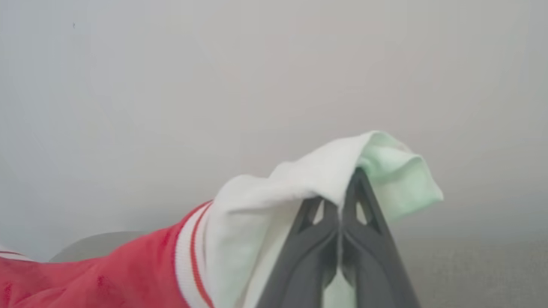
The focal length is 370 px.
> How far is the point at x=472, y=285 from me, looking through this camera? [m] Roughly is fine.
0.40
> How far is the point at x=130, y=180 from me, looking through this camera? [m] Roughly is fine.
0.77
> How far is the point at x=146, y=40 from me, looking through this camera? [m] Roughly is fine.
0.57
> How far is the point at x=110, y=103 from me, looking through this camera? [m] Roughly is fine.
0.67
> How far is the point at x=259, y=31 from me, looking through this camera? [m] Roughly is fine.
0.51
